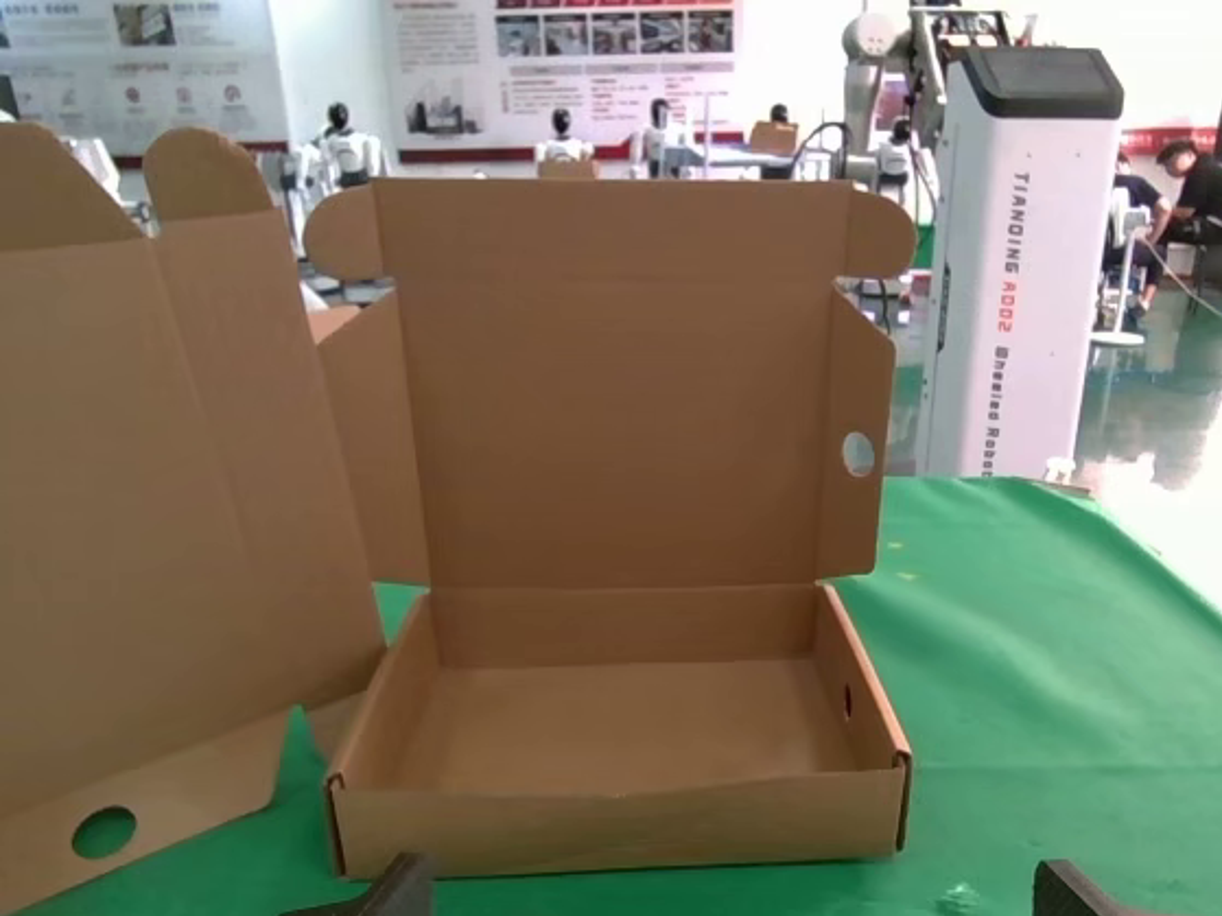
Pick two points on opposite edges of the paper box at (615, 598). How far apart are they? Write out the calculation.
Physical size ≈ 32.3 cm
Edge pixels: (608, 183), (620, 867)
Apparent size = √((620 - 608)² + (867 - 183)²) = 684 px
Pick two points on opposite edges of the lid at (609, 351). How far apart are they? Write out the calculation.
Physical size ≈ 22.4 cm
Edge pixels: (609, 182), (609, 584)
Apparent size = 584 - 182 = 402 px
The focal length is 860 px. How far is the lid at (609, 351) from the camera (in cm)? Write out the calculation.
Depth = focal length · physical size / apparent size = 860 · 22.4 / 402 = 47.9 cm
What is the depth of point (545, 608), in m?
0.516
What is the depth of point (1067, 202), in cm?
171.7
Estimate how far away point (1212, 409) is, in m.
4.288
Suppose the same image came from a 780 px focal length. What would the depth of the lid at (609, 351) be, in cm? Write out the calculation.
Depth = focal length · physical size / apparent size = 780 · 22.4 / 402 = 43.5 cm
